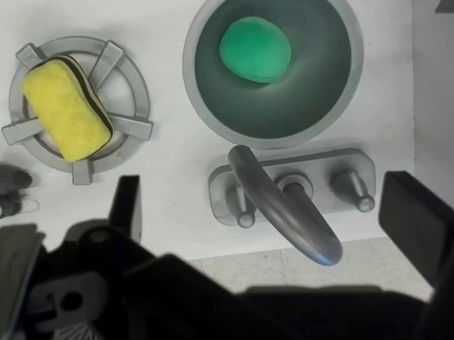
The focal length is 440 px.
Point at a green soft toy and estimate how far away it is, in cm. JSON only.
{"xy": [255, 50], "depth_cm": 41.4}
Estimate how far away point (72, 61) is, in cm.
36.9
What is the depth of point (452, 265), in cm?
9.7
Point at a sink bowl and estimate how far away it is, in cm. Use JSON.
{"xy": [318, 89], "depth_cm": 41.7}
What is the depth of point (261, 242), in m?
0.458
